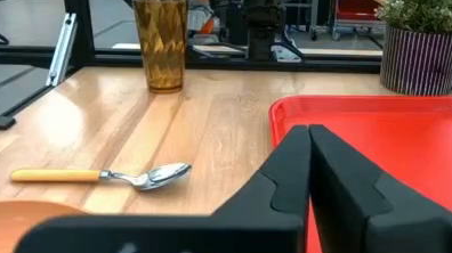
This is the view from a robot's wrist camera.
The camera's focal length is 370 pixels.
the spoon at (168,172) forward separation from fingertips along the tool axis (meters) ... 0.23
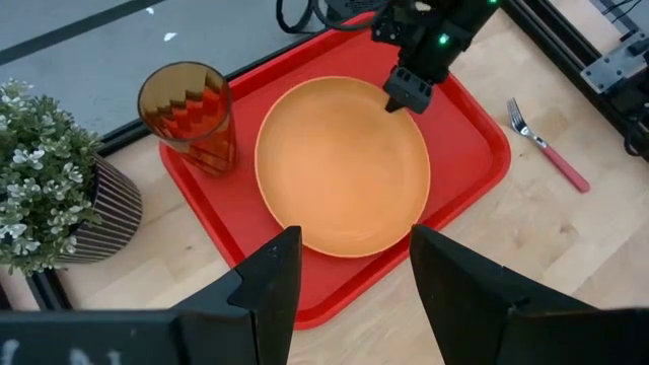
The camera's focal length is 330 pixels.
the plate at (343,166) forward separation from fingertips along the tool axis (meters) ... 0.37
